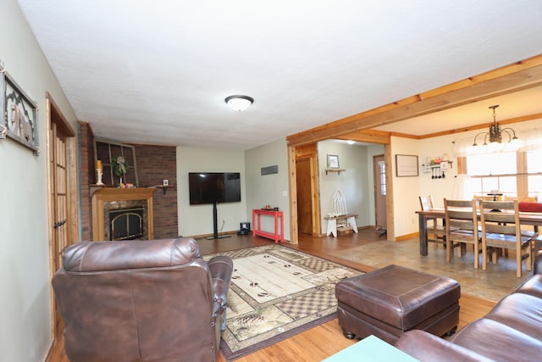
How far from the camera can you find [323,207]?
20.8 feet

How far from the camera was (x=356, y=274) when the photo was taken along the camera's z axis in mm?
3361

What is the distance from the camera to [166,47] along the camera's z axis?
1.92 m

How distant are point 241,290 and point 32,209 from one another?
2098 mm

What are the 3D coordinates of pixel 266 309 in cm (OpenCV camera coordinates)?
(-5, 126, 248)

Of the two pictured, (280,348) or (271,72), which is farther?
(271,72)

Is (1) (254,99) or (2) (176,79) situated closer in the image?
(2) (176,79)

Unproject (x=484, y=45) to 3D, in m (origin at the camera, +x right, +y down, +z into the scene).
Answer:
(1.70, -1.08, 2.01)

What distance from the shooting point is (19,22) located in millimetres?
1471

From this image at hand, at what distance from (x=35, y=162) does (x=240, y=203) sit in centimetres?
545

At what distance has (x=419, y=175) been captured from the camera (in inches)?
236

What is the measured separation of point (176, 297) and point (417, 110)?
3.35m

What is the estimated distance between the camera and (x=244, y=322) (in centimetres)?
227

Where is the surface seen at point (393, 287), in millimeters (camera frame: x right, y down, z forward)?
(909, 793, 1885)

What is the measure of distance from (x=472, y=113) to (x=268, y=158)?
13.0 ft

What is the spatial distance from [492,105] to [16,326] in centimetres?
558

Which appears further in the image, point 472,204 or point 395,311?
point 472,204

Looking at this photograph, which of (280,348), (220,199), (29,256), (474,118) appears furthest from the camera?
(220,199)

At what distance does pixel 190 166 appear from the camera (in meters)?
6.41

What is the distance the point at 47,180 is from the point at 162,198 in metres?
4.09

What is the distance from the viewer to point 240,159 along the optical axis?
715 centimetres

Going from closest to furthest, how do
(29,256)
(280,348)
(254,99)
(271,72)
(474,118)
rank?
(29,256), (280,348), (271,72), (254,99), (474,118)

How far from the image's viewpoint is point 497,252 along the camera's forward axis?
144 inches
